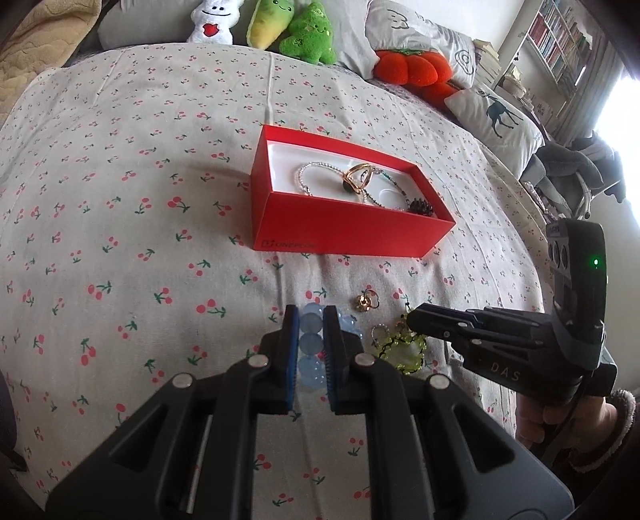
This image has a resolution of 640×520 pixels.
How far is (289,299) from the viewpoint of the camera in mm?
168

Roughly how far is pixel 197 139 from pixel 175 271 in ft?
0.52

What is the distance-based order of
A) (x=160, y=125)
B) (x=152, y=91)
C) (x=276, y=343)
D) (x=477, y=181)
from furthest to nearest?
(x=477, y=181) → (x=152, y=91) → (x=160, y=125) → (x=276, y=343)

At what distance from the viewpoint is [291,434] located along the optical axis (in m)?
0.11

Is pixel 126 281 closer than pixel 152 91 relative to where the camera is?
Yes

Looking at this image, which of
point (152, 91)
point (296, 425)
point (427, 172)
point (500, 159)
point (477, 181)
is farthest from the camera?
point (500, 159)

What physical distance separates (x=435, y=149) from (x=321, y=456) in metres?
0.56

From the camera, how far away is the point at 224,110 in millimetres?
262

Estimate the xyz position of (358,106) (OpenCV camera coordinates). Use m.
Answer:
(0.090, -0.270, 0.393)

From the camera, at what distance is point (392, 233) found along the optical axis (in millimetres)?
195

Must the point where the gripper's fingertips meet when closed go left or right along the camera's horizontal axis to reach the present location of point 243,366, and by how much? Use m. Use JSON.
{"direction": "left", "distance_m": 0.022}

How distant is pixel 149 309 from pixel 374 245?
6.99 inches

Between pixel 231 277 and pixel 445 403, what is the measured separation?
14.3 cm

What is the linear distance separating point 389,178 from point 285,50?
19.93 inches

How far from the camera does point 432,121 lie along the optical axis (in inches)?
19.73

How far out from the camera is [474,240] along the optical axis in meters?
0.30

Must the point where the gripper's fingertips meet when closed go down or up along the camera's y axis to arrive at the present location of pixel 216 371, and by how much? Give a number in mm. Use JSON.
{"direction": "down", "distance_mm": 34}

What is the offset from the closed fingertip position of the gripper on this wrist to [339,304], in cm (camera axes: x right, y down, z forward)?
(2.3, 0.4, 5.3)

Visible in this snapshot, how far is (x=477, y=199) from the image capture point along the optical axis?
0.40 m

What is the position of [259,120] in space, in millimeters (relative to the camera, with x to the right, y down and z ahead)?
(-63, -167, 275)

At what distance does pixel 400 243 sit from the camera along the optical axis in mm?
211

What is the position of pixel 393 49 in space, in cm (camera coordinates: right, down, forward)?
(32.0, -77.2, 66.1)

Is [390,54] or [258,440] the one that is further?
[390,54]

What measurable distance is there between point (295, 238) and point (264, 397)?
0.405ft

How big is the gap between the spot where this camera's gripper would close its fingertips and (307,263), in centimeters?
6.6

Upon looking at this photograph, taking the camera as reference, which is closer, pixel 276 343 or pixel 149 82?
pixel 276 343

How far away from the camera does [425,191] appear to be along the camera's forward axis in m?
0.24
